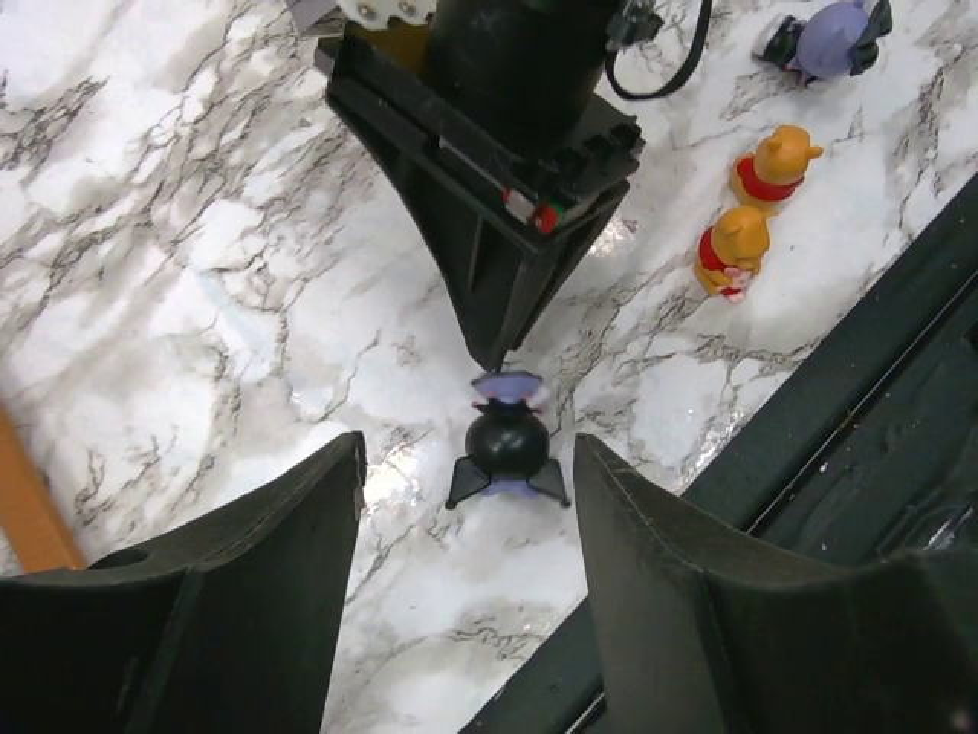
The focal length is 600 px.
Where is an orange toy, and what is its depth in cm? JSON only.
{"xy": [766, 176], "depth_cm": 27.6}
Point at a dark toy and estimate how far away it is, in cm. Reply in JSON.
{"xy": [508, 442], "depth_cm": 25.2}
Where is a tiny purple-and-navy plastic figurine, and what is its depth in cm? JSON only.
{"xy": [830, 46], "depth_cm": 28.8}
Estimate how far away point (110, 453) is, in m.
0.292
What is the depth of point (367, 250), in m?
0.308
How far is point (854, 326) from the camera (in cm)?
29.7
